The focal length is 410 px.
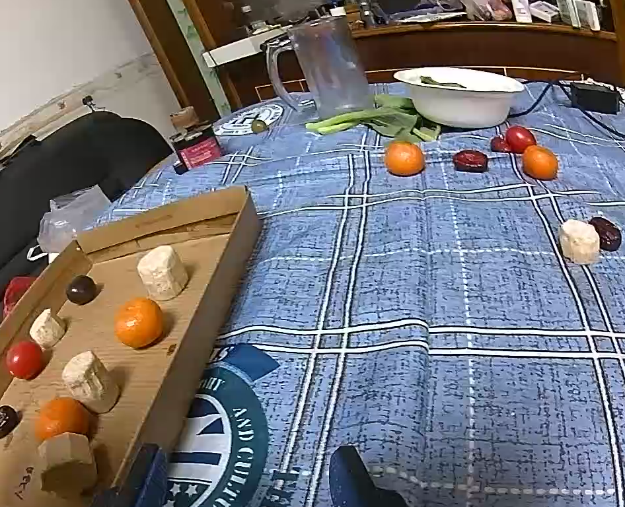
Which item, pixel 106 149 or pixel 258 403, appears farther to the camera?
pixel 106 149

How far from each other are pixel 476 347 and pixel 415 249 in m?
0.090

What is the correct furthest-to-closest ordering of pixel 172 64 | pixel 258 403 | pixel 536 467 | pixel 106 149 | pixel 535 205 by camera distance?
pixel 172 64 > pixel 106 149 > pixel 535 205 > pixel 258 403 > pixel 536 467

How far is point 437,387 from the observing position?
174 mm

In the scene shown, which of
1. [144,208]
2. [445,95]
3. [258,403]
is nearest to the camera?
[258,403]

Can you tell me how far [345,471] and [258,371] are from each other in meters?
0.119

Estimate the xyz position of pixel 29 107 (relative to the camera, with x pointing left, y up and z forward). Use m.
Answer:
(0.965, 0.600, 1.147)

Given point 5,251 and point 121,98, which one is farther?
point 121,98

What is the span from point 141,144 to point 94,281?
1116mm

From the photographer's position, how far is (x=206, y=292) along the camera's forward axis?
0.222 m

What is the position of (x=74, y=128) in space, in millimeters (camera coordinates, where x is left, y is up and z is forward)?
(770, 474, 1175)

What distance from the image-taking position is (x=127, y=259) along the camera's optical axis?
0.367 metres

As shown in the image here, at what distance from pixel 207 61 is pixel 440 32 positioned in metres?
0.738

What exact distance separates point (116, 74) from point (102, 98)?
0.137m

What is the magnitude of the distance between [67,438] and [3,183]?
1.198m

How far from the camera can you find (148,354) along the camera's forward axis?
0.782 feet

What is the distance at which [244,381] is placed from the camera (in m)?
0.201

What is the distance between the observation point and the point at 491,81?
1.457 ft

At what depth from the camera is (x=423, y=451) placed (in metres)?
0.148

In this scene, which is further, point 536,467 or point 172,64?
point 172,64

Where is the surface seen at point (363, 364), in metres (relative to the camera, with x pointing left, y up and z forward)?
(-0.026, -0.054, 0.196)

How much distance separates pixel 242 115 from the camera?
695 mm

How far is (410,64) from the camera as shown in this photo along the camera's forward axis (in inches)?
37.15
